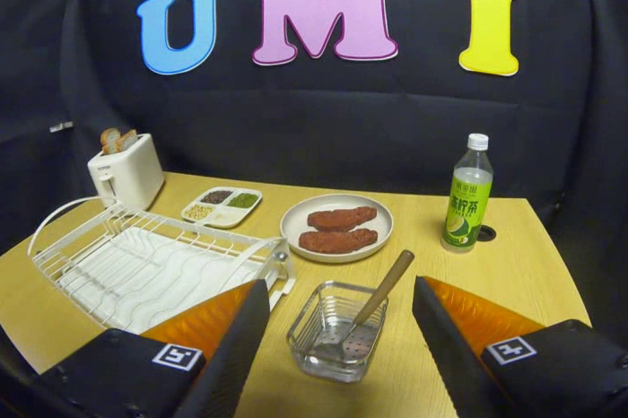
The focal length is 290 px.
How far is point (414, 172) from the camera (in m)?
0.711
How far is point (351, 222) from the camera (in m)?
0.507
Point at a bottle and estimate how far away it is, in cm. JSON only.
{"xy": [467, 195], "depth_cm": 38.2}
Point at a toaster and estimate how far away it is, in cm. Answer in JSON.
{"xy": [126, 175], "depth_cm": 51.1}
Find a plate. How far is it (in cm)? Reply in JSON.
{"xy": [295, 225], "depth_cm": 51.4}
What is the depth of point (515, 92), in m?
0.604
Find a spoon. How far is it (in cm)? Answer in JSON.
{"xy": [375, 307], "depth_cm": 24.0}
